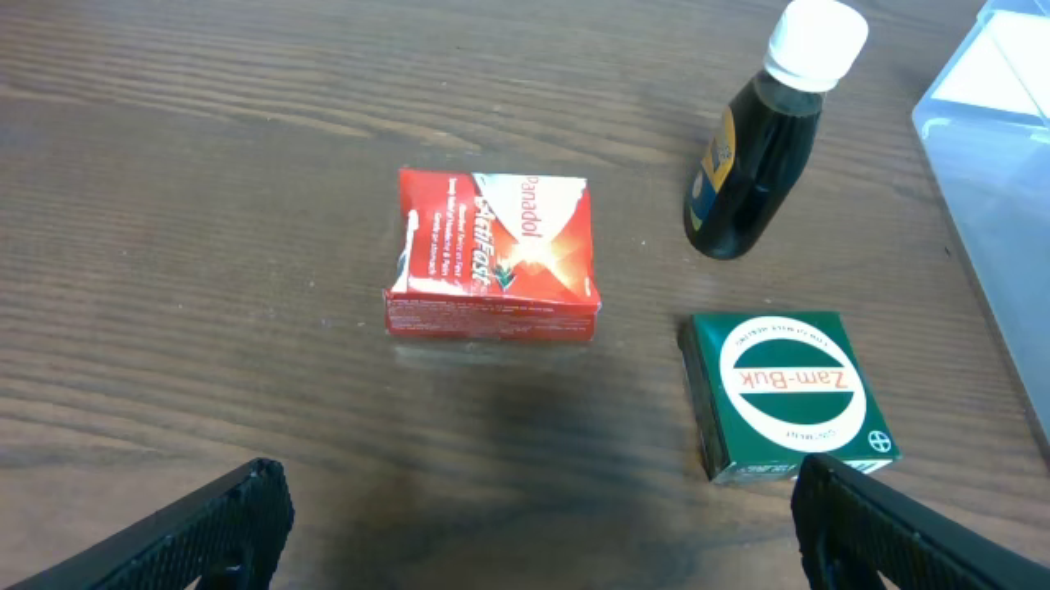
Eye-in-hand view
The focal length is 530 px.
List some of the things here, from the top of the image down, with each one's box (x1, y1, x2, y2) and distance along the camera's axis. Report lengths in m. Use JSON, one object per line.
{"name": "dark bottle with white cap", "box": [684, 0, 868, 259], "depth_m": 0.215}
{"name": "clear plastic container", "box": [912, 0, 1050, 436], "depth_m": 0.317}
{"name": "red Panadol box", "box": [384, 169, 600, 341], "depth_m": 0.215}
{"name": "green Zam-Buk box", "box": [679, 311, 901, 483], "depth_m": 0.199}

